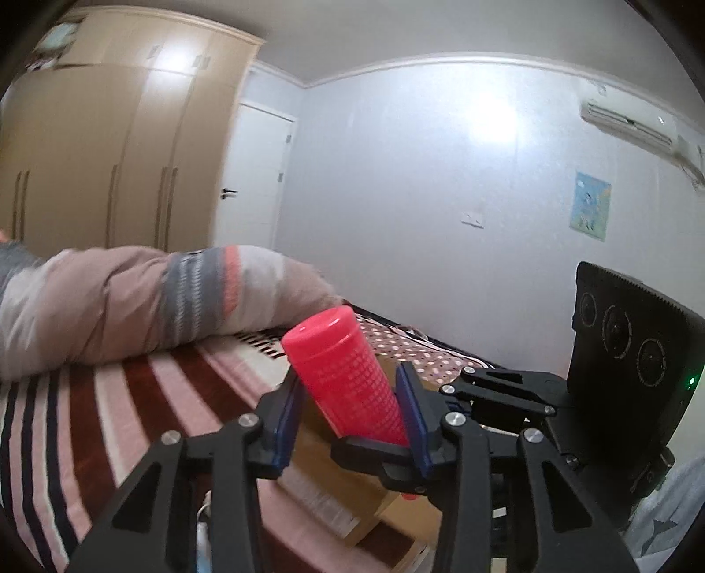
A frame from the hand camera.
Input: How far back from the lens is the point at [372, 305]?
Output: 2.37 m
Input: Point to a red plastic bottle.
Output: [350, 375]
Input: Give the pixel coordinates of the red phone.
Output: I can't see the red phone here.
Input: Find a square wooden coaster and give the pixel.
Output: I don't see any square wooden coaster in this image.
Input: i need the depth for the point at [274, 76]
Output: 2.20 m
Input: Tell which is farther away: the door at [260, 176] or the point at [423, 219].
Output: The door at [260, 176]
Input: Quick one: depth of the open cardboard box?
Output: 0.20 m
